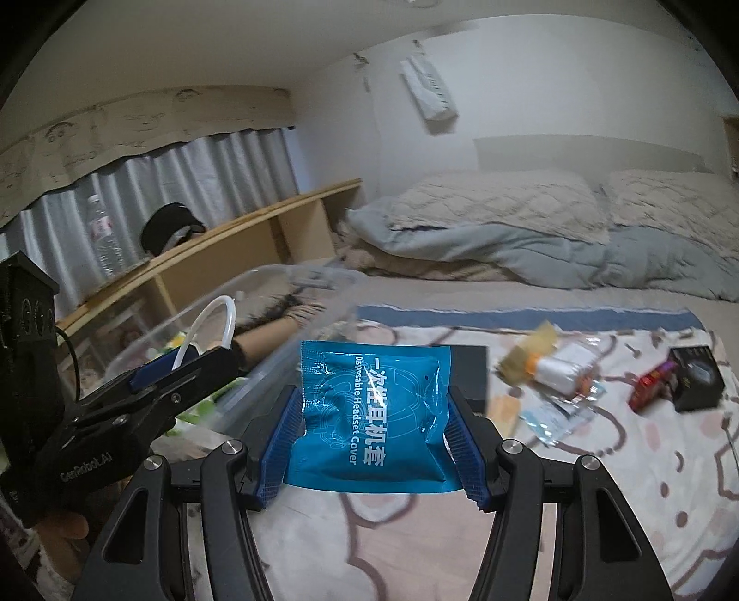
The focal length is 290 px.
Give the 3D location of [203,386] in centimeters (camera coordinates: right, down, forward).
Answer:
(-7.6, 3.1, 11.0)

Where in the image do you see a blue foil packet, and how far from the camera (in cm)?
[372, 416], 9.8 cm

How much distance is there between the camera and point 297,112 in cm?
116.5

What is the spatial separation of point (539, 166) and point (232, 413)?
1231 mm

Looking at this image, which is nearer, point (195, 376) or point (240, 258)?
point (195, 376)

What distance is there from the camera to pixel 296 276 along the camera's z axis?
20.04 inches

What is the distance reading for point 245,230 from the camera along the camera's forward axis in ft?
3.328

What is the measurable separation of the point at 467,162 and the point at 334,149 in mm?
643

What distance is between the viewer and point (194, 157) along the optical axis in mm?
804

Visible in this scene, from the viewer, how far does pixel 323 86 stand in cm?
103.3

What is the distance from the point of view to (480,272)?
0.754 metres

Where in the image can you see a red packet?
(651,386)

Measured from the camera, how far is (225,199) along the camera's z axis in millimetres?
957

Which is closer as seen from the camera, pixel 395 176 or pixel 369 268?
pixel 369 268

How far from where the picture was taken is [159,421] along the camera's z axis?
8.1 cm

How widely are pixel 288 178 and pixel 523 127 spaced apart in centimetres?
110.3

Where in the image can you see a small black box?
(697, 378)

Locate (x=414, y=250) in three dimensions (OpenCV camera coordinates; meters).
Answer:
(0.121, -0.194, 0.801)

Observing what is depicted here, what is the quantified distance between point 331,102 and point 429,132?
0.514 m

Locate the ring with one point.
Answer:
(210, 323)

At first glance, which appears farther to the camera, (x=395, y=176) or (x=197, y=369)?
(x=395, y=176)
